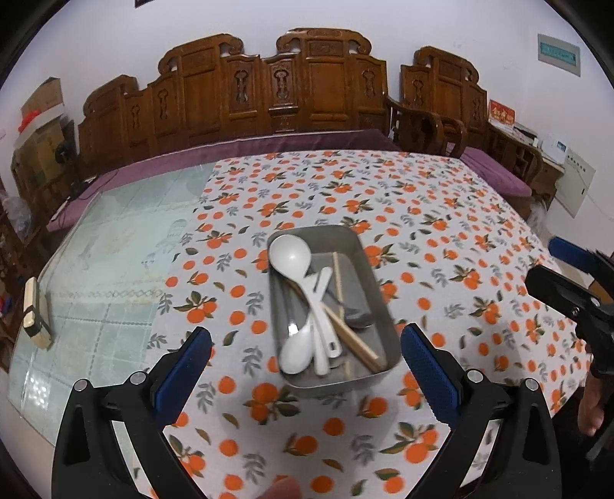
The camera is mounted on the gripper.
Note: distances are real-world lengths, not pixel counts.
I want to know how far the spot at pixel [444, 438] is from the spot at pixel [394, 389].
91 mm.

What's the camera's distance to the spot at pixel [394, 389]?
220 mm.

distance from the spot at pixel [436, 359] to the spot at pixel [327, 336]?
171 mm.

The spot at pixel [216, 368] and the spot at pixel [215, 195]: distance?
386 mm.

